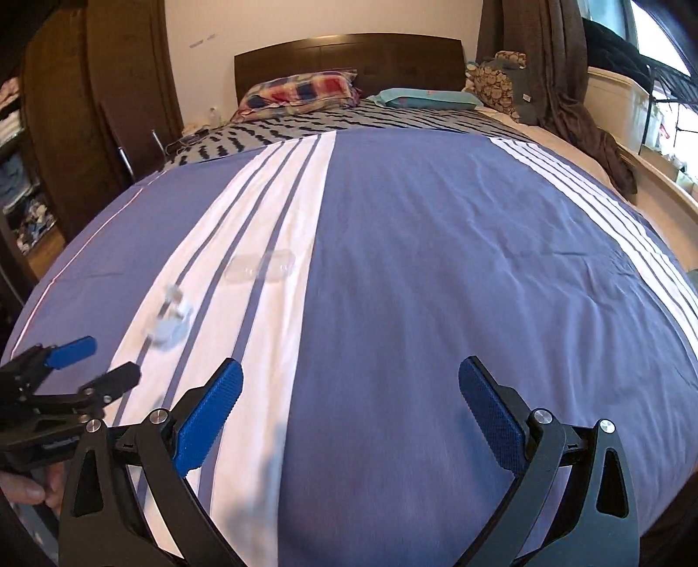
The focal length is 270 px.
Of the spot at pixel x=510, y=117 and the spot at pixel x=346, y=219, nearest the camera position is the spot at pixel x=346, y=219.
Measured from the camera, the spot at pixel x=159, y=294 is 244 mm away.
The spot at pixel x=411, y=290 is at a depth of 210 mm.
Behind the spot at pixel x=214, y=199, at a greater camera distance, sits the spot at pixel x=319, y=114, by 645 mm.
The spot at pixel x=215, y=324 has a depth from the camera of 206 mm.
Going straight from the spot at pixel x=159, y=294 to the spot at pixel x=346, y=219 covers 231 mm.
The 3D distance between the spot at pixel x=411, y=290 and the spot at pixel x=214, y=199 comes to 388 mm.
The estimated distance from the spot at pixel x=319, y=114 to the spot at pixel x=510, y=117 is 962 mm.
